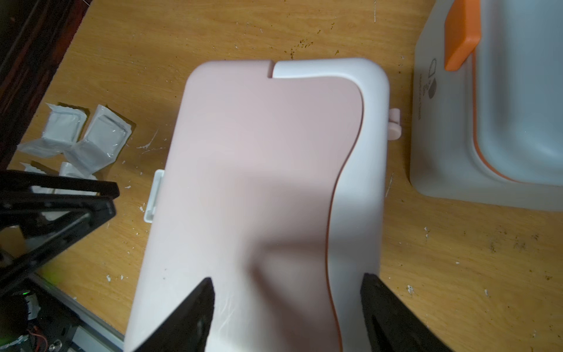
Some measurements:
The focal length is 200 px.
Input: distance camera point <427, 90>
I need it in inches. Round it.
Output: 8
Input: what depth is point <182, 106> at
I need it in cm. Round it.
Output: 15
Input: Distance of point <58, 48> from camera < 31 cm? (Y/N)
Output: N
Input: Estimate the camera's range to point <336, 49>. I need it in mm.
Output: 307
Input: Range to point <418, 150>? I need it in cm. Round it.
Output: 22
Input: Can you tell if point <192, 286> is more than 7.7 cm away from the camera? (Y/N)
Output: Y
